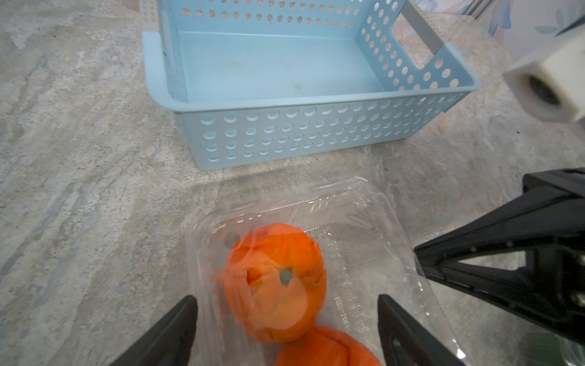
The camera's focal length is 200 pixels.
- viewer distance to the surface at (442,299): 19.5 centimeters.
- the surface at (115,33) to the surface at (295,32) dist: 22.6 centimeters.
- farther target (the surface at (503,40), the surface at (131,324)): The surface at (503,40).
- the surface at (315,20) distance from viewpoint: 30.0 centimeters.
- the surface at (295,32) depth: 30.4 centimeters.
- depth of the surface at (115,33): 23.7 centimeters.
